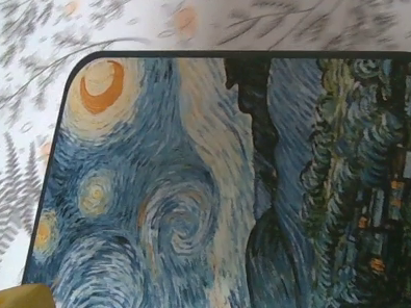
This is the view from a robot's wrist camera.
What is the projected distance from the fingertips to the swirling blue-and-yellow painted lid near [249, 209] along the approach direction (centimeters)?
2.6 cm
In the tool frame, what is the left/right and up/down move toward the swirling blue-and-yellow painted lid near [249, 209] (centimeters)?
right by 0.1 cm, then up by 0.8 cm
